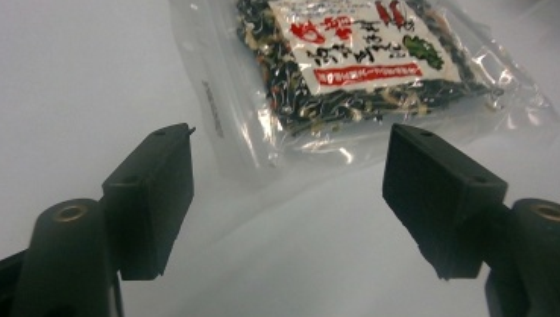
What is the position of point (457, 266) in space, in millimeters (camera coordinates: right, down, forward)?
(43, 26, 81)

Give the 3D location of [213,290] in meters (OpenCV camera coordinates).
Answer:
(-0.030, 0.059, 0.147)

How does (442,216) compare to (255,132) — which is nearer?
(442,216)

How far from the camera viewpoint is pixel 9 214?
147mm

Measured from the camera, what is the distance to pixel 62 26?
8.51 inches

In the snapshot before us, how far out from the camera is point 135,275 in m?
0.08

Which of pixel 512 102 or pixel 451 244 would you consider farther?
pixel 512 102

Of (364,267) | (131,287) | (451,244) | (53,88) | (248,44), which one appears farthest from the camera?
(248,44)

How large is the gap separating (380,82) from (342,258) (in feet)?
0.38

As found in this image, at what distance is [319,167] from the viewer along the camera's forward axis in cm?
19.4

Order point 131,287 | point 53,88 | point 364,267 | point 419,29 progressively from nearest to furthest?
point 131,287 → point 364,267 → point 53,88 → point 419,29

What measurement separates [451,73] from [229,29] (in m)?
0.17

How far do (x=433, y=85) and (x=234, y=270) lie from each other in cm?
17.7

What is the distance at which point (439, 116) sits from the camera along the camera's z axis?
8.42 inches

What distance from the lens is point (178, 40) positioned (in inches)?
9.05

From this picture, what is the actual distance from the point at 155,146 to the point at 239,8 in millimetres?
196

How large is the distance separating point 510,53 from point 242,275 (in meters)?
0.30

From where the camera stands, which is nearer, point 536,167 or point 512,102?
point 536,167

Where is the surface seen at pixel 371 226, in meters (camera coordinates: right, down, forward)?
(0.049, 0.037, 0.180)

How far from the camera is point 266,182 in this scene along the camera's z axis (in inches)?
7.17

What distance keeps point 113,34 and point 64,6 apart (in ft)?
0.15

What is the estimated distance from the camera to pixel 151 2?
0.807ft

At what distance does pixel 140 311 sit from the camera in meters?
0.14
